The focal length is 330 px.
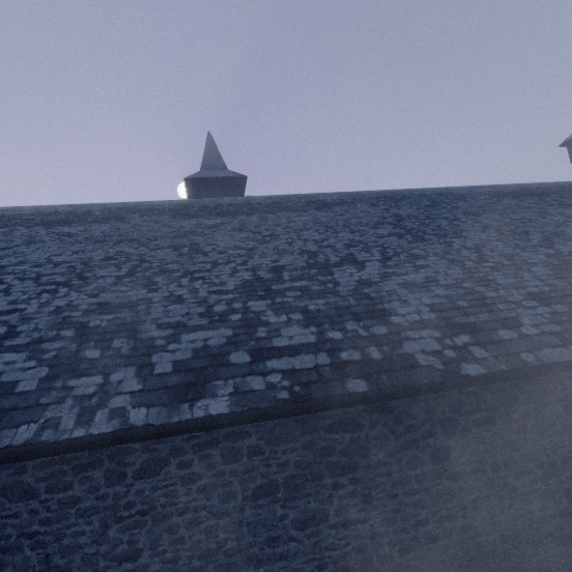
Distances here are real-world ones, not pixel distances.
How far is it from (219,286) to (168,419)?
3479 mm

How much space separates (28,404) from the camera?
14.9ft

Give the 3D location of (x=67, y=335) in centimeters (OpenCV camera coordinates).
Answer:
(-397, 90, 583)

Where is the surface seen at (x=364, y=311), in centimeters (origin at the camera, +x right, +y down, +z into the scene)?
(157, 52, 677)

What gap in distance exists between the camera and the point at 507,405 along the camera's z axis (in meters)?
5.69

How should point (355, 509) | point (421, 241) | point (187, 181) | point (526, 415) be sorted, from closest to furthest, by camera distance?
point (355, 509) < point (526, 415) < point (421, 241) < point (187, 181)

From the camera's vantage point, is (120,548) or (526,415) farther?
(526,415)

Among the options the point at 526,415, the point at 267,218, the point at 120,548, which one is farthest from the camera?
the point at 267,218

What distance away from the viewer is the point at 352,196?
12960 mm

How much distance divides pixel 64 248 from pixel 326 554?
9.21 m

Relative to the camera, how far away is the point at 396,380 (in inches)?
208

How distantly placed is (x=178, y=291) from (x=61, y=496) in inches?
161

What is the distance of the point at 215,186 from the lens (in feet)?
77.1

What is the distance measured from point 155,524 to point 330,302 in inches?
188

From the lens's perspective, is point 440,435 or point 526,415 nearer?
point 440,435

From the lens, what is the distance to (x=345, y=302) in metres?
7.00

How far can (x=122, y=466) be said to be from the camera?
14.3ft

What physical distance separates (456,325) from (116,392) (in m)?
6.13

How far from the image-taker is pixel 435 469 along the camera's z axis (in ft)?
17.2

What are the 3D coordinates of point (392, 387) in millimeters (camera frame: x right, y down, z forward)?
(1640, 1575, 5165)

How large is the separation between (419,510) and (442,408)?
158cm

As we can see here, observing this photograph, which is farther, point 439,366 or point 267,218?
point 267,218

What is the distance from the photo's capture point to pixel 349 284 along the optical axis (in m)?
7.61
